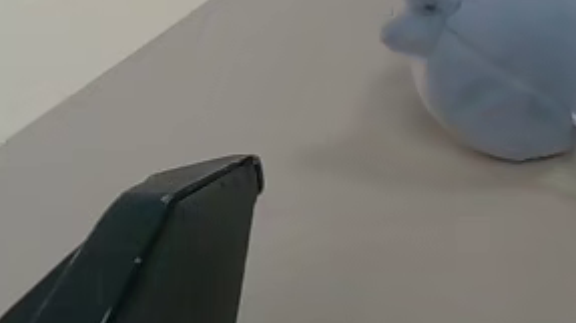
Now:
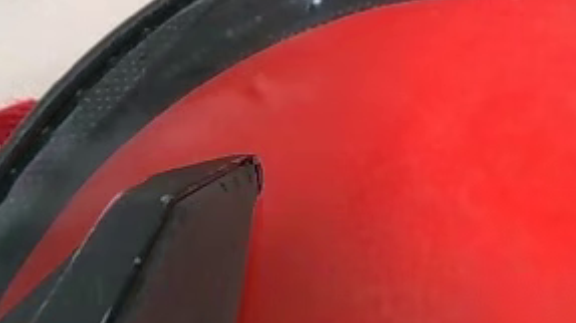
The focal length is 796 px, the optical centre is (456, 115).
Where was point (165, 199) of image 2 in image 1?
on the gripper
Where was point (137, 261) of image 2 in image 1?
on the gripper
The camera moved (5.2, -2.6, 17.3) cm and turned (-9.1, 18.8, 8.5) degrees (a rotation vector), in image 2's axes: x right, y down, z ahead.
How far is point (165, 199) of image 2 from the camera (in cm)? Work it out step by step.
In image 1: it moves with the camera, so can't triangulate
Estimated depth ≈ 7.7 cm
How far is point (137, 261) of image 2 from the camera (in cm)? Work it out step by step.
In image 1: it moves with the camera, so can't triangulate
Estimated depth ≈ 6.8 cm
